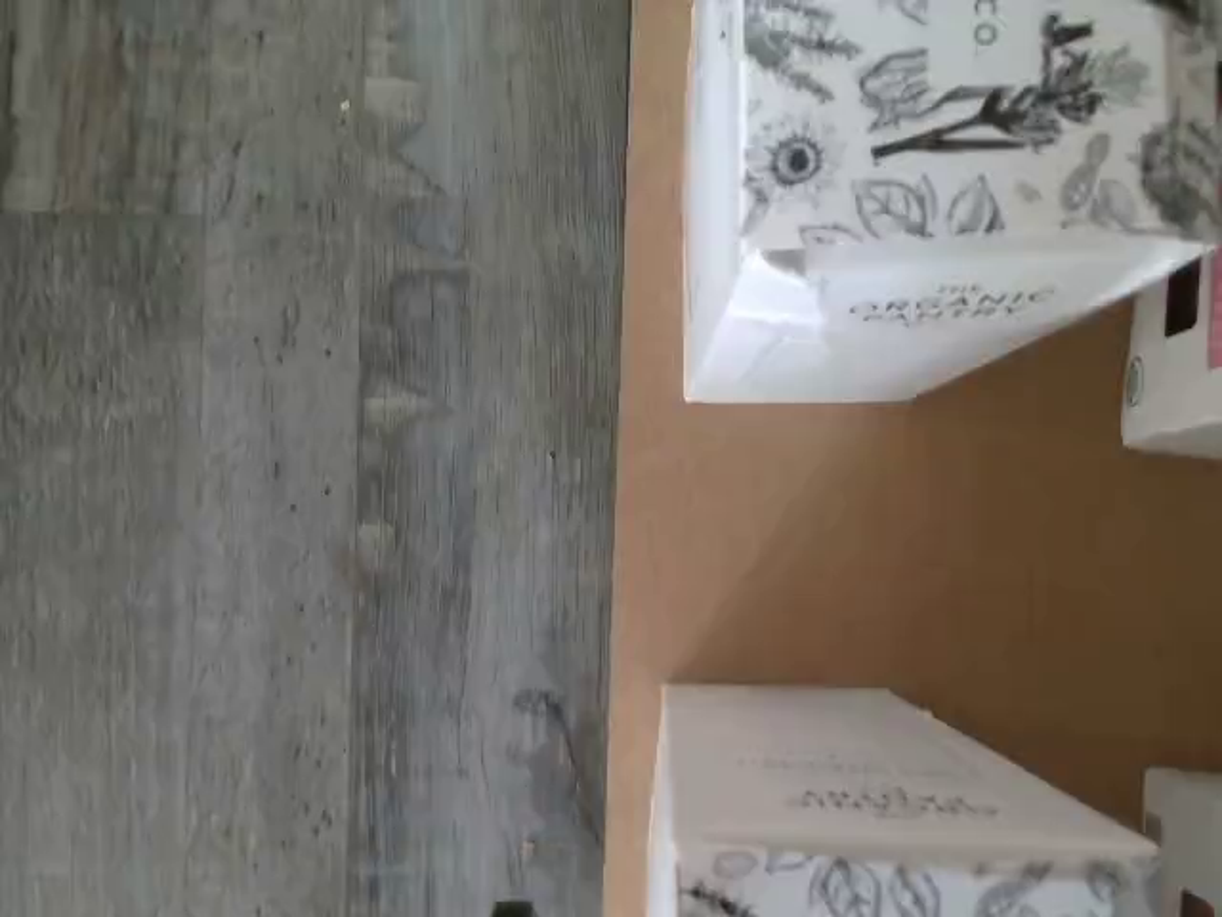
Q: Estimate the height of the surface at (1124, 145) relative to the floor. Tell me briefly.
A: The surface at (1124, 145) is 26.3 cm above the floor.
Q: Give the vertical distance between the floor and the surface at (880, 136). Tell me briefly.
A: Relative to the floor, the height of the surface at (880, 136) is 25.8 cm.
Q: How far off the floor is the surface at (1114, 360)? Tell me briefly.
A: Measured up from the floor, the surface at (1114, 360) is at 8.0 cm.
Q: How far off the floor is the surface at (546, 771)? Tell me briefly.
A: Measured up from the floor, the surface at (546, 771) is at 0.0 cm.
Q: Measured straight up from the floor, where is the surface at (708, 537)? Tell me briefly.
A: The surface at (708, 537) is 7.3 cm above the floor.
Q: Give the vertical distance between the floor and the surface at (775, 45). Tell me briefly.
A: Measured up from the floor, the surface at (775, 45) is at 25.5 cm.
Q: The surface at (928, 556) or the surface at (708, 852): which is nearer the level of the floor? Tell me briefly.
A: Of the surface at (928, 556) and the surface at (708, 852), the surface at (928, 556) is lower.
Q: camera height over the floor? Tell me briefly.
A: The lens's height over the floor is 40.8 cm.
